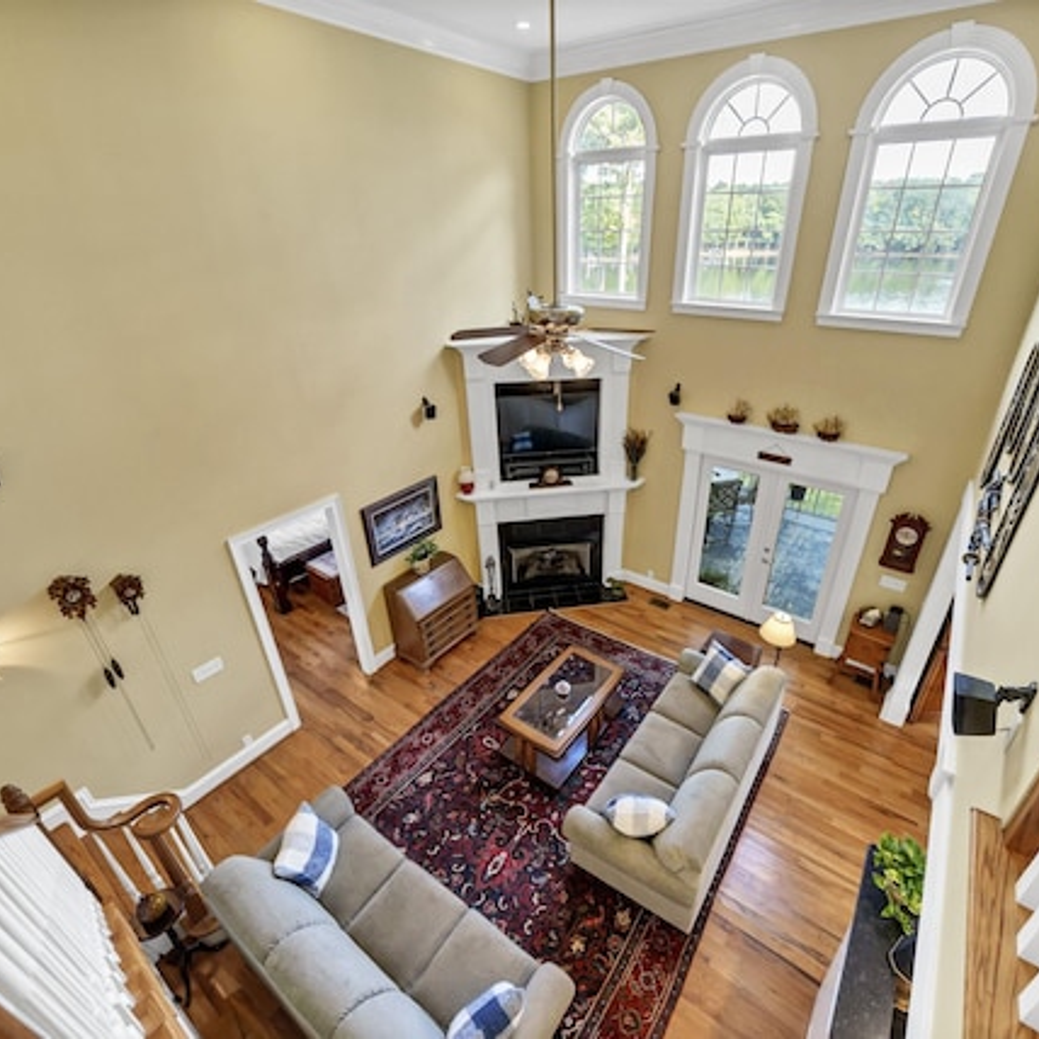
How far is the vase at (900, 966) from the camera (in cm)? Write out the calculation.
Edge pixels: (909, 931), (901, 1011)
Real size: about 33.5 cm
Size in pixels = sqrt((909 - 901)^2 + (1011 - 931)^2) = 80 px
Focal length: about 570 px
Distance from the camera = focal length * real size / size in pixels = 570 * 33.5 / 80 = 238.7 cm
